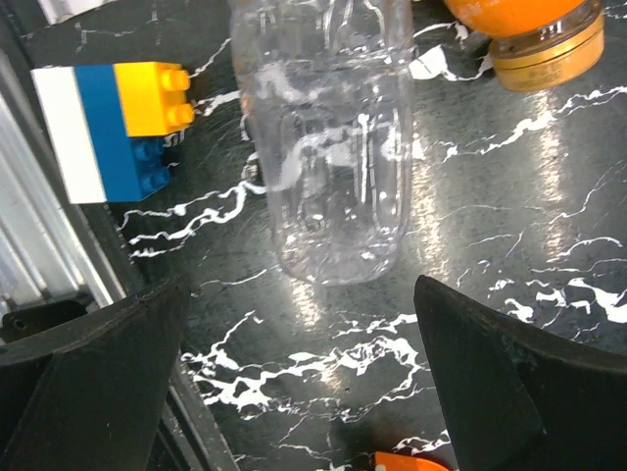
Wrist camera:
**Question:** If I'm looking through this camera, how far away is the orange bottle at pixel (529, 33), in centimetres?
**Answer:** 14.7 centimetres

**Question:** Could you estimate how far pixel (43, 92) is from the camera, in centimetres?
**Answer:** 17.6 centimetres

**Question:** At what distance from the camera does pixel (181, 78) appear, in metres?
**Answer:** 0.187 metres

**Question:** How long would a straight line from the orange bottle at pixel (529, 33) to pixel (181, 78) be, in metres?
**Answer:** 0.153 metres

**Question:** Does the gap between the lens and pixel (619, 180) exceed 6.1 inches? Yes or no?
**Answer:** Yes

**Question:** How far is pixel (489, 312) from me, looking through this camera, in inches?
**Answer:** 4.1 inches

